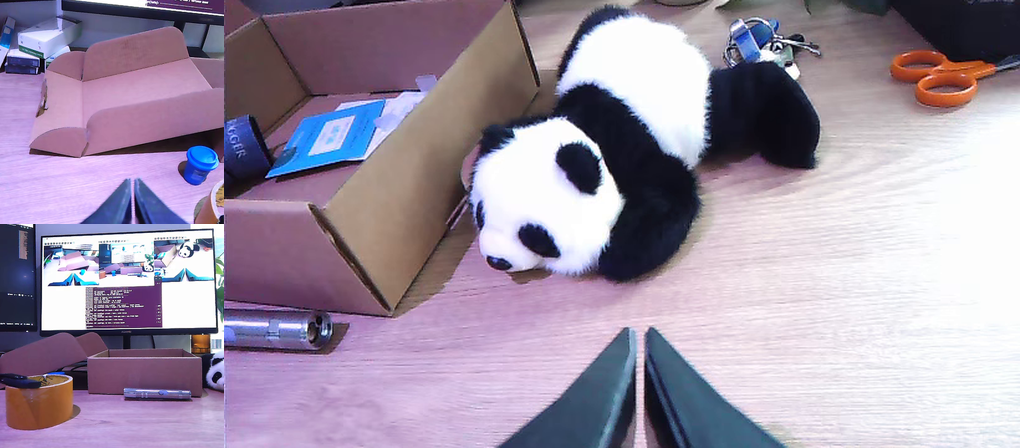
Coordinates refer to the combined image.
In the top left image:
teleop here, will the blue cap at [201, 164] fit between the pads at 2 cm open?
no
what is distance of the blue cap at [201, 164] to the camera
From the viewpoint of this photo, the blue cap at [201, 164] is 29.5 cm away.
